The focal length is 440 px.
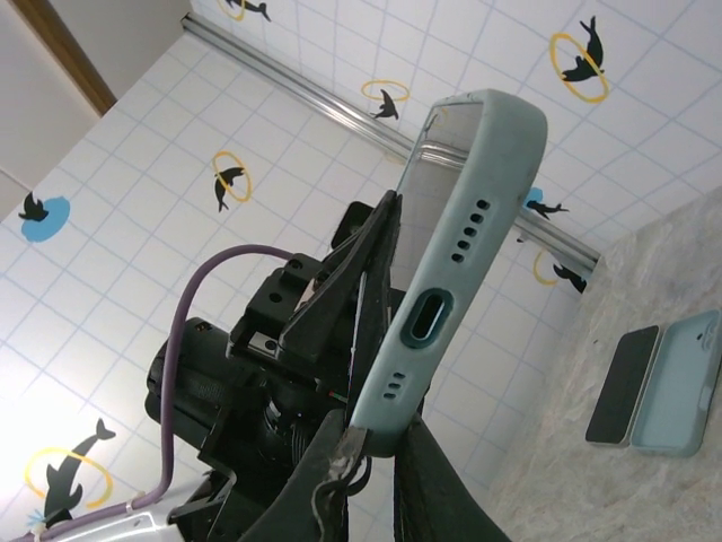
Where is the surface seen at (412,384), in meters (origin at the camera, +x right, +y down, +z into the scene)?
(0.008, 0.020, 0.078)

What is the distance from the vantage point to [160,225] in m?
0.803

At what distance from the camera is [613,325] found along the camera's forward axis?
612mm

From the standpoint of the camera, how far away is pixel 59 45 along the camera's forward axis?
176.7 cm

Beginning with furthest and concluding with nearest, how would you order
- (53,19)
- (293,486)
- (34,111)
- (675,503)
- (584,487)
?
(34,111), (53,19), (584,487), (675,503), (293,486)

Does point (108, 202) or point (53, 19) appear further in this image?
point (53, 19)

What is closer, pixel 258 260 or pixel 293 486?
pixel 293 486

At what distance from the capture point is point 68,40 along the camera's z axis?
1.782 metres

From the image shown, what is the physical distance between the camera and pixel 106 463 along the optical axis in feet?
2.271

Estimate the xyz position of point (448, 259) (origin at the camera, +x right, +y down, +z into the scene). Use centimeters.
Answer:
(1.3, -0.2, 7.0)

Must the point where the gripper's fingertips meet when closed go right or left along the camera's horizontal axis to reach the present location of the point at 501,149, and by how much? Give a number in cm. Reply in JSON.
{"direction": "right", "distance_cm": 1.8}

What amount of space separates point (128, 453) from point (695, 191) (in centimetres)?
93.5

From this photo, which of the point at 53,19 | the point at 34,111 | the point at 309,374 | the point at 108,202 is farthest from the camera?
the point at 34,111

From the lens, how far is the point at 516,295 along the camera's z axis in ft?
2.743

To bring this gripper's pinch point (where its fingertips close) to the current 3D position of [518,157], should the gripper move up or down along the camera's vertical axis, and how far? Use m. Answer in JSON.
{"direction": "up", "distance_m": 0.052}

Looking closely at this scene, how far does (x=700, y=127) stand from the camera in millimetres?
531

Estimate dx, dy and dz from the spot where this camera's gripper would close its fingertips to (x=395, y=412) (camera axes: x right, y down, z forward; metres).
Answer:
(0.003, -0.009, -0.015)

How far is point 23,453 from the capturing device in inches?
27.01

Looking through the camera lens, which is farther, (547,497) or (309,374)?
(547,497)

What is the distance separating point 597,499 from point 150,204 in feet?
2.664

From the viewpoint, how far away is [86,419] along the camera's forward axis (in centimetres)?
70.7

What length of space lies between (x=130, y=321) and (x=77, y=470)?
0.794 ft

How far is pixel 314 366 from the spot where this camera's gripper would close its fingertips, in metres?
0.110

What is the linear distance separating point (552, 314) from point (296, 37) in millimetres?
698

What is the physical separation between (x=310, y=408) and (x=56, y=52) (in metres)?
2.196

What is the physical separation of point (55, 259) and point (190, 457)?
427 mm

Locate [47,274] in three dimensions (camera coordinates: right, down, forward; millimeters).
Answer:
(-552, 6, 760)
